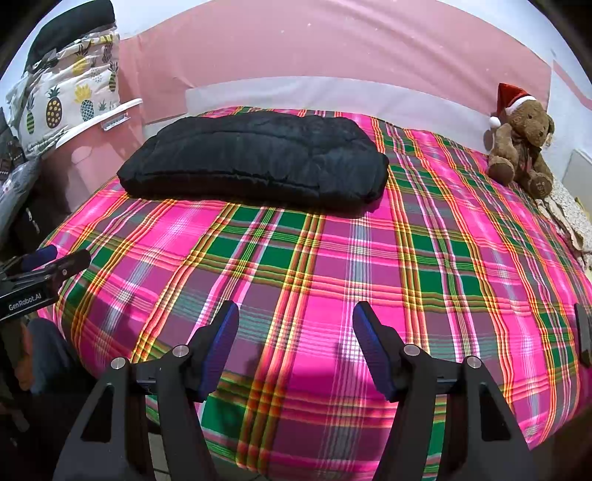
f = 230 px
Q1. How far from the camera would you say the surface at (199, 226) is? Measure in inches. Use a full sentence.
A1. The distance between the lens and the surface at (199, 226) is 12.9 inches.

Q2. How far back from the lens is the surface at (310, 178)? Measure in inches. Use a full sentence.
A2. The range from the camera to the surface at (310, 178) is 12.3 inches.

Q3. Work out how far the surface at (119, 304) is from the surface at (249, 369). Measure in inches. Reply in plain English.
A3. Straight-line distance, the surface at (119, 304) to the surface at (249, 369): 7.2 inches.

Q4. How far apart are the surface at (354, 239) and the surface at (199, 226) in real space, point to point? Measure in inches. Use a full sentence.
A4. The segment joining the surface at (354, 239) and the surface at (199, 226) has a length of 9.2 inches.

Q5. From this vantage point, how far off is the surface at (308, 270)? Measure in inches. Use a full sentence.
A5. From where the picture was taken, the surface at (308, 270) is about 10.7 inches away.

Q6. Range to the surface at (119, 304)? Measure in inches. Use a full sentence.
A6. As far as I can tell, the surface at (119, 304) is 8.5 inches from the camera.

